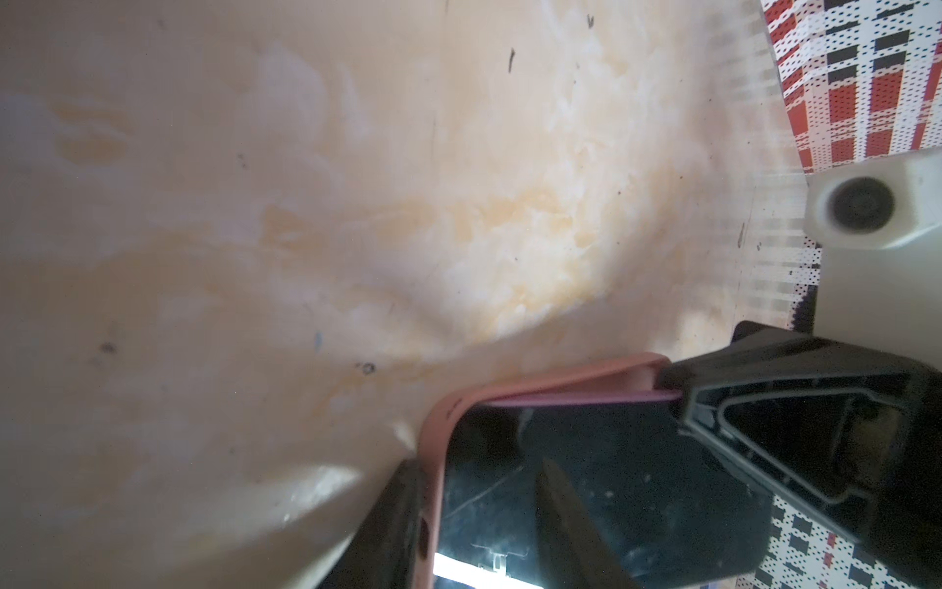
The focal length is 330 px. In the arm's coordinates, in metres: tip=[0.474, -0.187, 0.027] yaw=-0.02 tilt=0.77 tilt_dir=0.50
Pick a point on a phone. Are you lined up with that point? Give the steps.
Phone: pixel (479, 475)
Where the gripper would land, going straight down: (468, 478)
Error right in the image ~ 0.004 m
Error up in the image ~ -0.001 m
Image right, in the arm's axes = (cos(yaw), sin(yaw)) = (cos(-0.02), sin(-0.02)) = (1.000, -0.020)
Image up, in the arm's axes = (-sin(yaw), cos(yaw)) = (0.020, 1.000)
Move = error right * image right + error up * image up = 0.004 * (1.000, -0.020) + (-0.001) * (0.020, 1.000) = (0.004, -0.001) m
Target = tip + move = (0.474, -0.187) + (0.004, -0.001) = (0.478, -0.188) m
Length of the move = sqrt(0.004**2 + (-0.001)**2) = 0.004 m
Lined up (within 0.02 m)? 0.004 < 0.02, so yes
